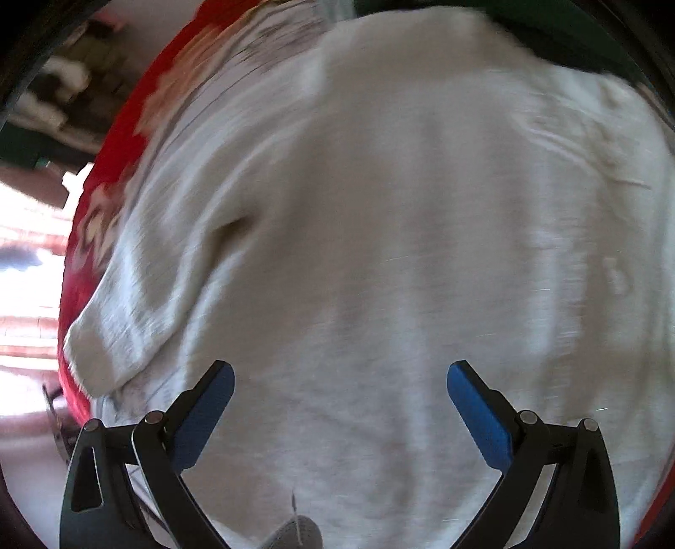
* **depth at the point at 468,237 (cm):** 14
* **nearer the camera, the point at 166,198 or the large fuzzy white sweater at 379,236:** large fuzzy white sweater at 379,236
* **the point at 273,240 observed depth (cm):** 18
